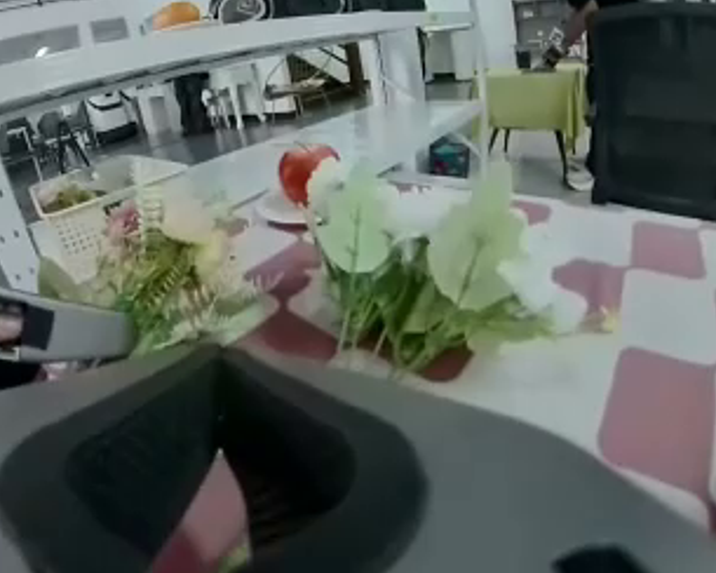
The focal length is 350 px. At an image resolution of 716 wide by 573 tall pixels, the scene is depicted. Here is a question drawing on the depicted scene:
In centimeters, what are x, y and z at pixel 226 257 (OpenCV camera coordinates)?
(-8.4, -1.7, 22.1)

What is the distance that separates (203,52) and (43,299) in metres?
0.509

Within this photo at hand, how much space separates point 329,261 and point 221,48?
1.637ft

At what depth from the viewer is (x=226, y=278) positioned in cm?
22.5

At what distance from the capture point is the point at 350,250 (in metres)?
0.213

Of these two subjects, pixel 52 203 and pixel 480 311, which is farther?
pixel 52 203

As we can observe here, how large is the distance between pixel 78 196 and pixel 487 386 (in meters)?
0.718

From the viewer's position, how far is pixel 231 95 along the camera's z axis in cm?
340.9

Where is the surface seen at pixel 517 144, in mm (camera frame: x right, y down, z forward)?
(1437, -1122, 2996)

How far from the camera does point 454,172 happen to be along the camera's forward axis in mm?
2197

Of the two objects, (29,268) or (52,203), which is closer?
(29,268)

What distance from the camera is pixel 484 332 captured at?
201 mm

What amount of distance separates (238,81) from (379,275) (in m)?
4.071

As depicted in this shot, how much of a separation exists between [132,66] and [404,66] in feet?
5.957

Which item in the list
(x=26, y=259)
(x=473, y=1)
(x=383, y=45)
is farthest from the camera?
(x=383, y=45)

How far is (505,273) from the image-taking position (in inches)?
6.80

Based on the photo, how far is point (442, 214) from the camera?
0.203 m

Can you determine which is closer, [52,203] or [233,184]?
[52,203]

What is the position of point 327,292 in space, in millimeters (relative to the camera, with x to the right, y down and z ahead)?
(-19, 4, 232)

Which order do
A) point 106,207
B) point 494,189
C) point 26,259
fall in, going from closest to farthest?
point 494,189, point 26,259, point 106,207

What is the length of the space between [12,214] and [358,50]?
195.52 inches

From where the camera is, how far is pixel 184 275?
205 mm

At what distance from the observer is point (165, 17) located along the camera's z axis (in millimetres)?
423
